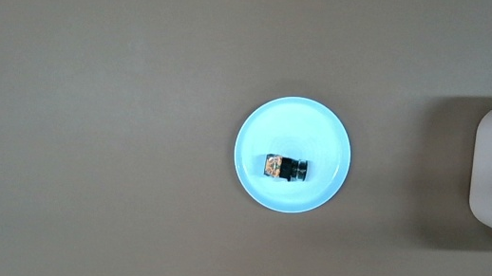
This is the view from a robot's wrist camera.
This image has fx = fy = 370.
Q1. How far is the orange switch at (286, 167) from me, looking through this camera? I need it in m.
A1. 0.578m.

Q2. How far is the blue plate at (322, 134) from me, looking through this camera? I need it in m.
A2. 0.598m.

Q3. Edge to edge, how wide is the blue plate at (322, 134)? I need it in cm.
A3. My estimate is 18.8cm.

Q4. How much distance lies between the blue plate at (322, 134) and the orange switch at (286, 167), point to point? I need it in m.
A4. I'd say 0.084m.

